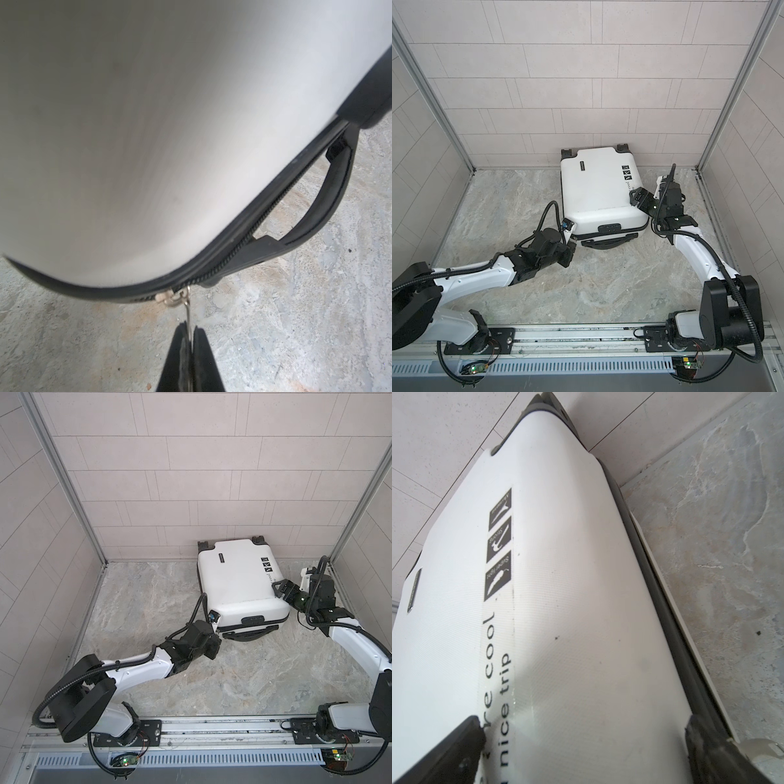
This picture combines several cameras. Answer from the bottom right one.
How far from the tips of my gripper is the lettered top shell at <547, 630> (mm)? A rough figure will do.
My estimate: 41 millimeters.
